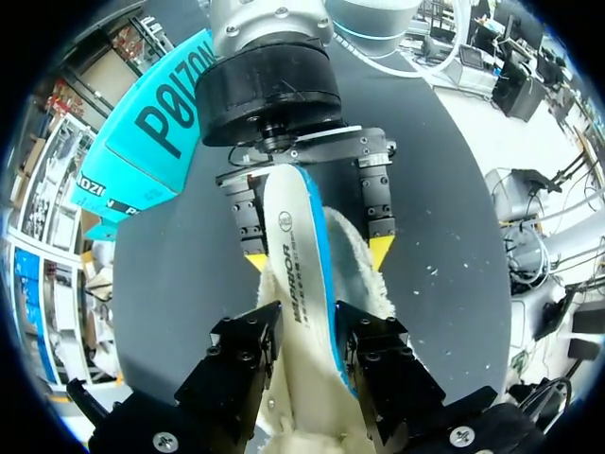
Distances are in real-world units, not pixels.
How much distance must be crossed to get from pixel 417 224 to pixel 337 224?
3.47 inches

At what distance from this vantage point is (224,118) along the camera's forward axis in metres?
0.072

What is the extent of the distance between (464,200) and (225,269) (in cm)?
27.1

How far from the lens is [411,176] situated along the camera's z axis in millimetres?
184

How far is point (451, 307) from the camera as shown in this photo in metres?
0.141

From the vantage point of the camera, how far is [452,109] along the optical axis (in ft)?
0.645

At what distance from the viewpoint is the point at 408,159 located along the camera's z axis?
19.0 centimetres

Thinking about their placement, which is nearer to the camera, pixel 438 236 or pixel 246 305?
pixel 438 236

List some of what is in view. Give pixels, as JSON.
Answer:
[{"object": "insole", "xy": [294, 236]}]

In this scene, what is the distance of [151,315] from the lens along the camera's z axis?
0.215 meters

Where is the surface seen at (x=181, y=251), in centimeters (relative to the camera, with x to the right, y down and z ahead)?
(-16.7, 2.5, 22.8)

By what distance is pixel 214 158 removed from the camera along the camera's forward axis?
10.23 inches

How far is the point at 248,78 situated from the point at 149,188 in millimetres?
257

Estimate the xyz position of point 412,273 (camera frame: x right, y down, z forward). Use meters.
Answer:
(0.094, 0.037, 0.160)

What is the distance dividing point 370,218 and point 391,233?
20mm

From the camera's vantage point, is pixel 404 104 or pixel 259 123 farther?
pixel 404 104

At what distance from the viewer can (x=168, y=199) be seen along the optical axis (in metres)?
0.258

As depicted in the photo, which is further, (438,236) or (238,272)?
(238,272)
